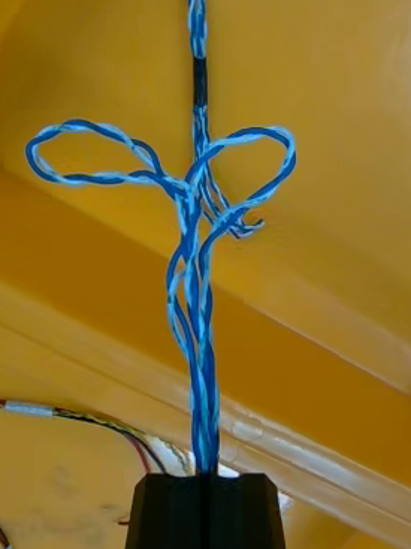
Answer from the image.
From this vantage point, how far off is the surface at 48,78 (mm)? Tell me briefly.
Answer:
Approximately 222mm.
Depth to the surface at 325,256, please. Answer in mm. Tell me briefly.
Answer:
Somewhere near 267mm.
Tell me how far it is between the surface at 354,97 and the surface at 233,373. Answer in mm. Tell me briefly.
Answer:
About 119mm.
Using depth, how far is the surface at 325,256 from the surface at 405,452 (mm)? Answer in a sentence.
Answer:
It comes to 94mm.
Guess how far the surface at 75,361 is from the lens. Answer in mm. Tell me briefly.
Answer:
211mm, roughly.
What's the camera's distance to the surface at 350,14 (mm)? Answer in a sentence.
Answer:
The camera is 212mm from the surface at 350,14.
Tell me the distance between the camera and the surface at 233,373. Answer in mm. Tell me briefly.
Answer:
Looks like 237mm.
